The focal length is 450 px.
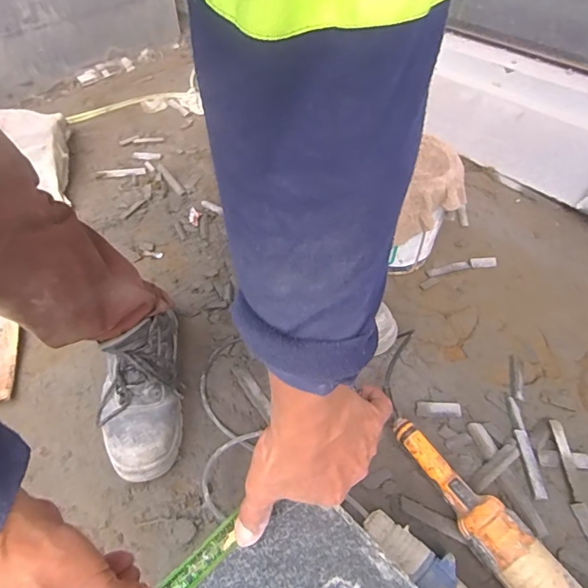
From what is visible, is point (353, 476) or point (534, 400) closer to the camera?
point (353, 476)

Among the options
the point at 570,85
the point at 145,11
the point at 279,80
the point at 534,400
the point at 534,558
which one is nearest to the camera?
the point at 279,80

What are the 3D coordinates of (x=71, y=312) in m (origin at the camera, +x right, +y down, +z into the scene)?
(-0.249, 0.021, 0.506)

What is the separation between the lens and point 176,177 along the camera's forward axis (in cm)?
108.0

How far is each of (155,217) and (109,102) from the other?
53.4 cm

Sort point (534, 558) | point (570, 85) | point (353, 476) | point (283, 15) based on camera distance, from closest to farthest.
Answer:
point (283, 15)
point (353, 476)
point (534, 558)
point (570, 85)

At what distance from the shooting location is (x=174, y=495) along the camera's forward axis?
2.060ft

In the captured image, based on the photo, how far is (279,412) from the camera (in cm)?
29.5

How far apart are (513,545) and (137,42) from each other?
1652 millimetres

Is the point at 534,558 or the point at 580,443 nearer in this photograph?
the point at 534,558

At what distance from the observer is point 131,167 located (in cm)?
109.8

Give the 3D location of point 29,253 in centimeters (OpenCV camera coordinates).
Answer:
(-25.1, -3.8, 43.0)

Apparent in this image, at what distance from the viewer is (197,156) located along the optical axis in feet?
3.724

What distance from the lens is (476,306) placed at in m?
0.823

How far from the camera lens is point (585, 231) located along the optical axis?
972mm

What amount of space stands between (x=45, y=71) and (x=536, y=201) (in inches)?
55.14

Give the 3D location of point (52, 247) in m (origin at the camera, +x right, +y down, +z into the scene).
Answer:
(-0.243, -0.046, 0.456)

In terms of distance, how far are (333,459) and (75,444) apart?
1.589 feet

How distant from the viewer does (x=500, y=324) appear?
0.809 metres

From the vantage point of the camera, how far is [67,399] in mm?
710

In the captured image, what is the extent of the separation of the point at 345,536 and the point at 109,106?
1278 mm

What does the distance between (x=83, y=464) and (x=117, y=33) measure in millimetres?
1343

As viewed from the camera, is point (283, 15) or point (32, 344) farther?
point (32, 344)
